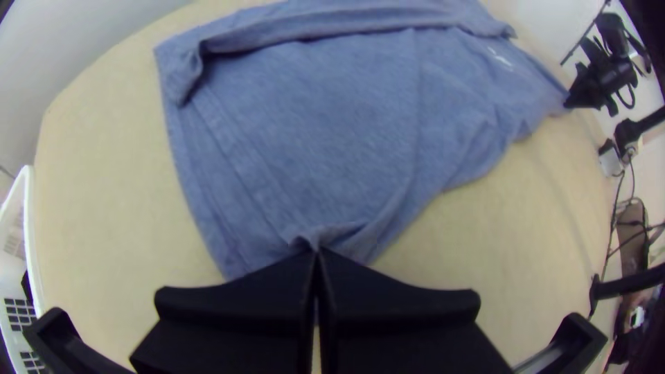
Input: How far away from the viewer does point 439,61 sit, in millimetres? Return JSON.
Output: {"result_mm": 219}
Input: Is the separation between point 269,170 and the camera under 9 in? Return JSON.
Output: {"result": true}
